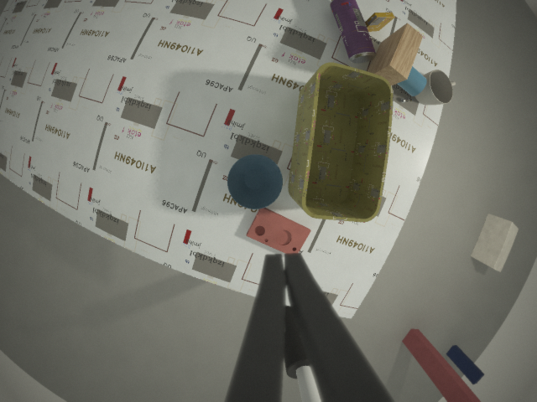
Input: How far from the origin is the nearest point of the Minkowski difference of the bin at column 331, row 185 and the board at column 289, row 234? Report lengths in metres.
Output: 0.04 m
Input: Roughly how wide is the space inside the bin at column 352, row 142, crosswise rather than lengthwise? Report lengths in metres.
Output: 0.11 m
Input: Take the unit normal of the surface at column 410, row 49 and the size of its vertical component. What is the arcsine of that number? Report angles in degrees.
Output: 90°
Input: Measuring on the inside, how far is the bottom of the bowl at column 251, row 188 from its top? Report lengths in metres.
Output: 0.04 m
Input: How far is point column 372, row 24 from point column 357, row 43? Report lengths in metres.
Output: 0.07 m
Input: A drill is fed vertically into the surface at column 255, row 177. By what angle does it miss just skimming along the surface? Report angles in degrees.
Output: 90°
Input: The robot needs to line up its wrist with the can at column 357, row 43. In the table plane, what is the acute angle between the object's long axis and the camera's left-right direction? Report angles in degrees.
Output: 77°
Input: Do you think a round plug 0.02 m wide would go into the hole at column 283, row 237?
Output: yes
